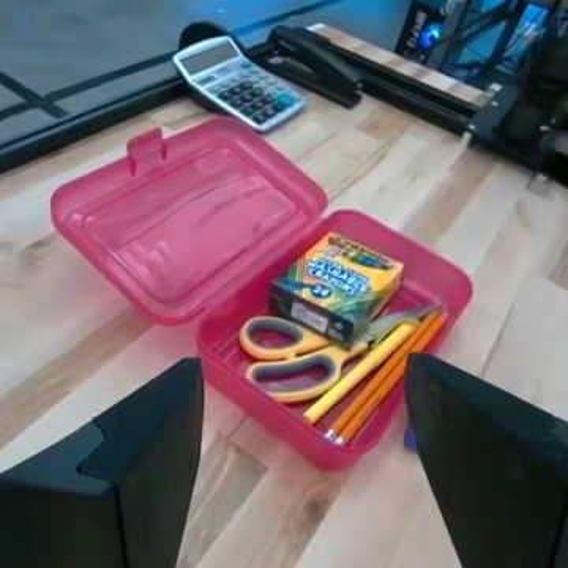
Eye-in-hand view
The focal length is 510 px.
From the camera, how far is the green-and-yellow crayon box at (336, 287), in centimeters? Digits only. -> 39
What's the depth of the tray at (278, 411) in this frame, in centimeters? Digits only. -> 32
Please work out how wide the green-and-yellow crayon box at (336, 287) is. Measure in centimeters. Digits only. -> 8
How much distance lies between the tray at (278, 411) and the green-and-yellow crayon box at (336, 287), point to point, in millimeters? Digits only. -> 113
